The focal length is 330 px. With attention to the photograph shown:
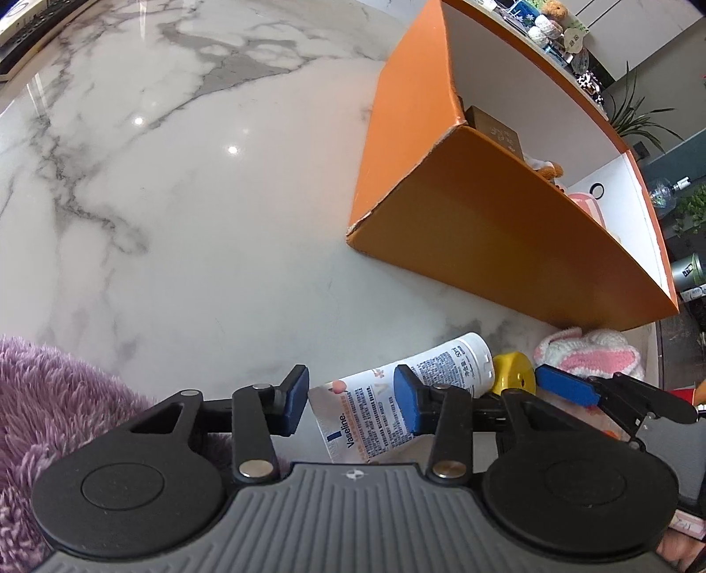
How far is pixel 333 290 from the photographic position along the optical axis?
19.8cm

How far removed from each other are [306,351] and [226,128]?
0.542 ft

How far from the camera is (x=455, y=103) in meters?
0.111

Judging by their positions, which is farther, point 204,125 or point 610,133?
point 610,133

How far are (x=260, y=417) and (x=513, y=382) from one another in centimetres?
17.9

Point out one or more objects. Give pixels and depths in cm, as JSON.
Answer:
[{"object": "Vaseline tube", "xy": [372, 408], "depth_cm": 14.9}, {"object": "tabletop", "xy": [177, 221], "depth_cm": 17.2}]

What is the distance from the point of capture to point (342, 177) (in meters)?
0.225

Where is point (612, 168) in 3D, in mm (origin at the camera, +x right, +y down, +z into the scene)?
(325, -160, 297)

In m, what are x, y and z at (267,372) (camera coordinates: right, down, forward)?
(-0.047, 0.042, 0.170)

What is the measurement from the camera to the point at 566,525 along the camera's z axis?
0.124 ft

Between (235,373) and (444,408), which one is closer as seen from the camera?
(444,408)

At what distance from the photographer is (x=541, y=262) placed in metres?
0.178

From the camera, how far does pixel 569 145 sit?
30.3 cm

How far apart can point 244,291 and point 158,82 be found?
0.640 feet

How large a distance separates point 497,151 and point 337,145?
150 mm

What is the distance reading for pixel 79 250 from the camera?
142 millimetres

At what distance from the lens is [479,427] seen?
9.2cm

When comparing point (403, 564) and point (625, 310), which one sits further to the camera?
point (625, 310)
